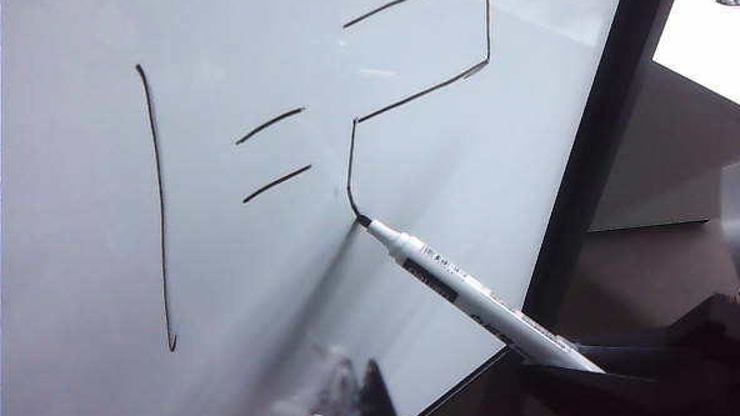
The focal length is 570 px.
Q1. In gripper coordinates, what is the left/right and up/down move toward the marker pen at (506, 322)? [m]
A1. The gripper should go 0.051 meters right and 0.108 meters down.

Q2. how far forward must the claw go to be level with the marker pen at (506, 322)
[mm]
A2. 120 millimeters or so.

